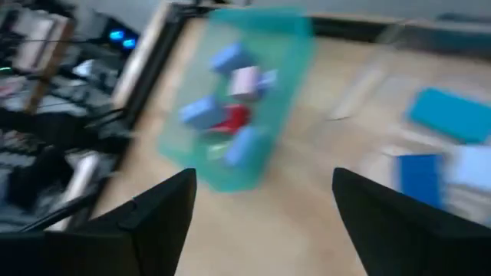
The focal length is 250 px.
* **forward end effector travel left to the teal tray at (288,61):** 9.0 inches.
* **jaw alignment to the teal tray at (288,61):** 1.7 inches to the right, 1.3 inches up.
